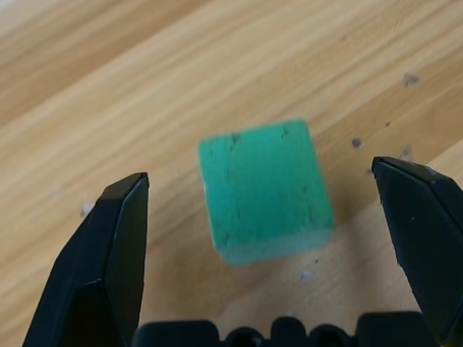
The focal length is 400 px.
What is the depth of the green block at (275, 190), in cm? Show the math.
Real span ~ 3.9 cm
Endpoints: (206, 205), (323, 181)
Span in the image = sqrt((323 - 206)**2 + (205 - 181)**2) = 119 px
Distance from the camera = focal length * real span / span in the image = 400 * 3.9 / 119 = 13.1 cm
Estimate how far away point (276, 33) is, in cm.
20.7
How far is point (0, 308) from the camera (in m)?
0.170
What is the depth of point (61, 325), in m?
0.068
